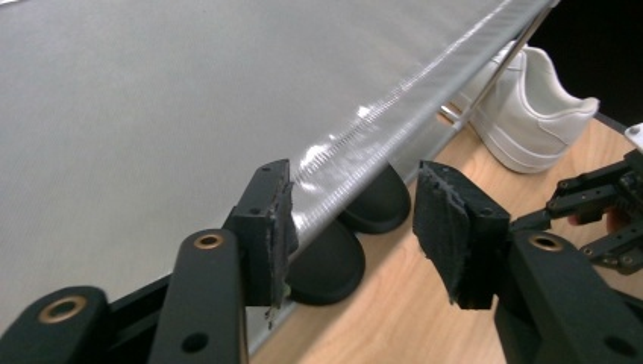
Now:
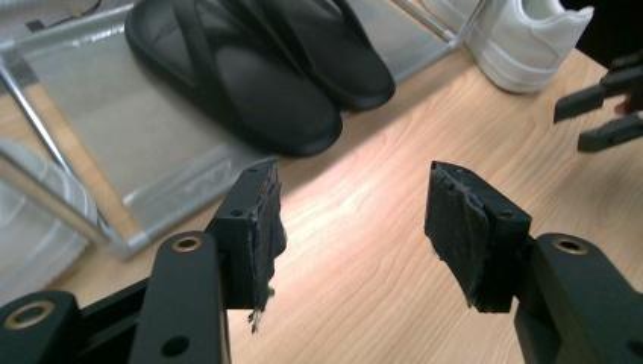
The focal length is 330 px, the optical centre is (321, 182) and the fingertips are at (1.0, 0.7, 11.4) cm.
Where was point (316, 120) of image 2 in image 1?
[340, 263]
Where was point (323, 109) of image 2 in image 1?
[347, 251]
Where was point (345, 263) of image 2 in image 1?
out of view
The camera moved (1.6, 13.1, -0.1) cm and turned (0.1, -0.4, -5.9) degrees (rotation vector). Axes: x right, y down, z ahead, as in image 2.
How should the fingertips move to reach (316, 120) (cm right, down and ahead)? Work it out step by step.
Same point in image 1: (340, 263)
Lens distortion: small
Corrected for the turn = (340, 263) rotated by (-0.1, 0.4, 5.9) degrees = (334, 265)
Parallax in y = 265 - 120 = 145 px
Pixels from centre = 265 - 182 = 83 px
Depth = (focal length × move down - pixels from centre × move ahead) / parallax = (330 × 13.1 - 83 × (-0.1)) / 145 = (4323 - (-8.3)) / 145 = 4331.3 / 145 = 29.9 cm
Right of the camera = (x - centre x) × depth / focal length = (316 - 321) × 29.9 / 330 = -0.5 cm
Down from the camera = (y - centre y) × depth / focal length = (120 - 182) × 29.9 / 330 = -5.6 cm
From the fingertips = (right, down, depth) - fingertips = (-0.5, -5.6, 29.9) - (1.0, 0.7, 11.4) = (-1.5, -6.3, 18.5) cm
Between the fingers? no
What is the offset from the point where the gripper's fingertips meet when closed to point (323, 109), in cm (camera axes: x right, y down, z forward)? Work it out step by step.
Same point in image 1: (347, 251)
Lens distortion: small
Corrected for the turn = (347, 251) rotated by (-0.1, 0.4, 5.9) degrees = (342, 254)
Parallax in y = 254 - 109 = 145 px
Pixels from centre = 254 - 182 = 72 px
Depth = (focal length × move down - pixels from centre × move ahead) / parallax = (330 × 13.1 - 72 × (-0.1)) / 145 = (4323 - (-7.2)) / 145 = 4330.2 / 145 = 29.9 cm
Right of the camera = (x - centre x) × depth / focal length = (323 - 321) × 29.9 / 330 = 0.2 cm
Down from the camera = (y - centre y) × depth / focal length = (109 - 182) × 29.9 / 330 = -6.6 cm
From the fingertips = (right, down, depth) - fingertips = (0.2, -6.6, 29.9) - (1.0, 0.7, 11.4) = (-0.8, -7.3, 18.5) cm
Between the fingers? no
